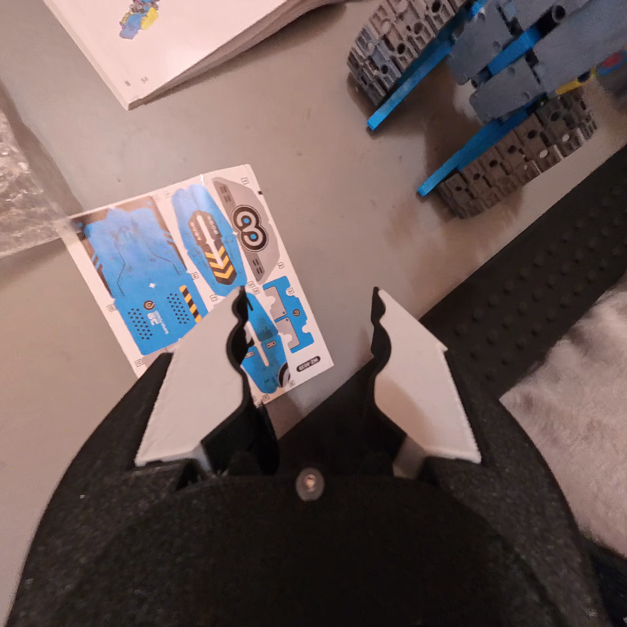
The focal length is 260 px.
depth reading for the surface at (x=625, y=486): 165 millimetres
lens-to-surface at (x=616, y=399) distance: 201 millimetres
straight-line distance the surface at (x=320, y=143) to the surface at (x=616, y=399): 302 millimetres
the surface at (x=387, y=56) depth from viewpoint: 176 millimetres
